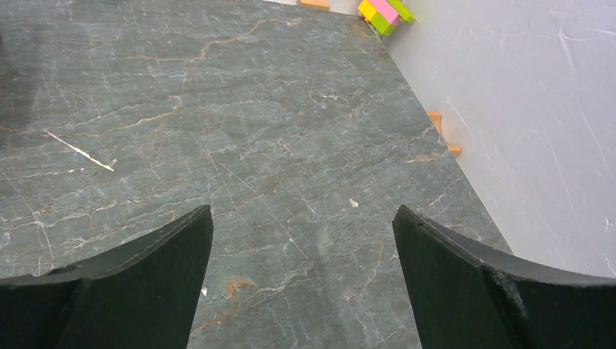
The picture puts the spot at pixel (139, 33) at a depth of 14.1in.
Looking at the spot at pixel (134, 164) and the spot at pixel (39, 49), what sits nearer the lens is the spot at pixel (134, 164).
The spot at pixel (399, 95) lies at roughly 16.2in from the camera.
